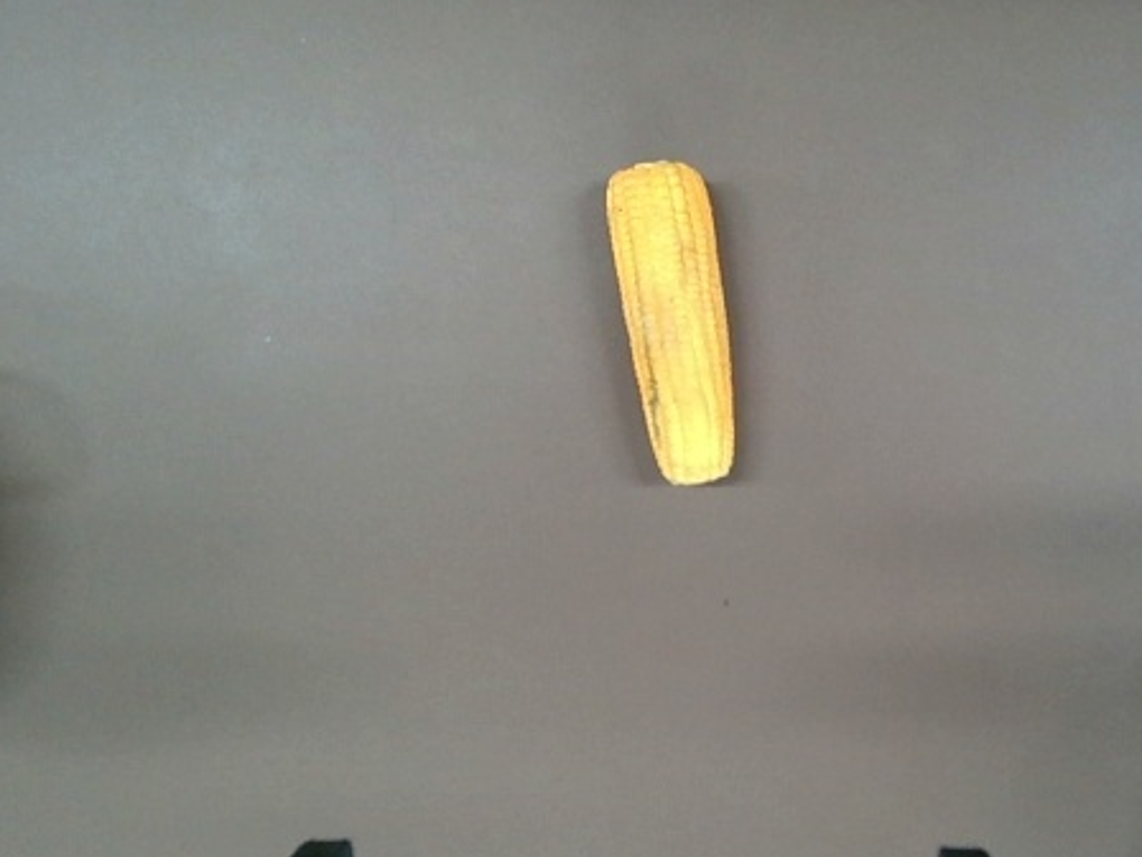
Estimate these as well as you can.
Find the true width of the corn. 48 mm
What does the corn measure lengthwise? 152 mm
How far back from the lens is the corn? 456 mm
